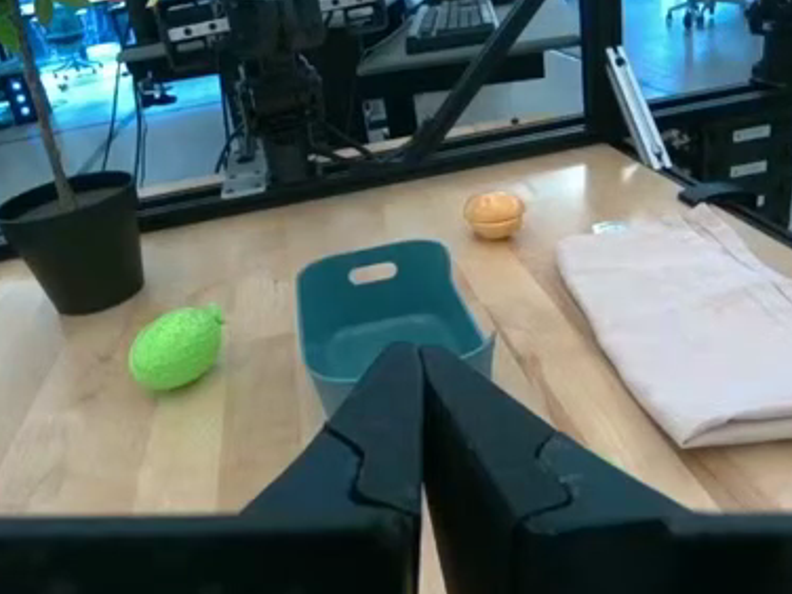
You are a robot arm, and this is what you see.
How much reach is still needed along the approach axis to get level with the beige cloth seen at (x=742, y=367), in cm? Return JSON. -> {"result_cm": 23.0}
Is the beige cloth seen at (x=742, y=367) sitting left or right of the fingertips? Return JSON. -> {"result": "right"}
